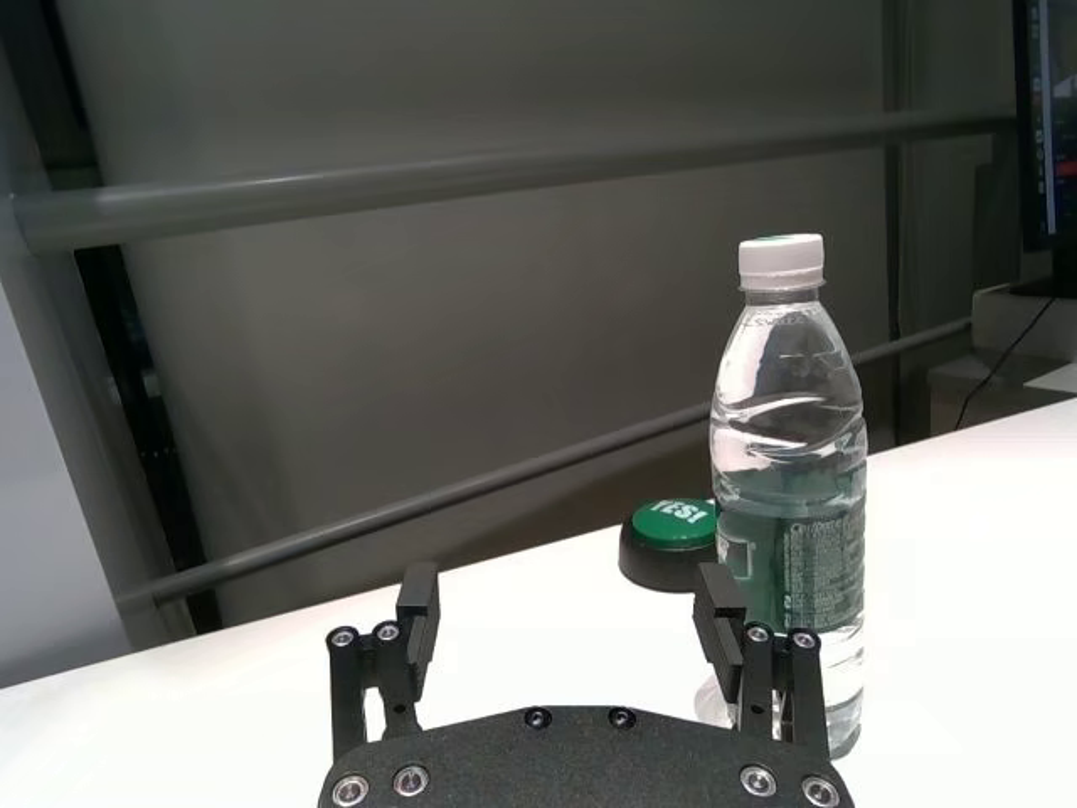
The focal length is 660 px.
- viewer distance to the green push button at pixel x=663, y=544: 0.439 metres.
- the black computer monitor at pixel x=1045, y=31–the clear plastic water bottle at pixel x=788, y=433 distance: 0.882 metres.
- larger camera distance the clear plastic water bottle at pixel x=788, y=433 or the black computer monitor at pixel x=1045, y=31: The black computer monitor.
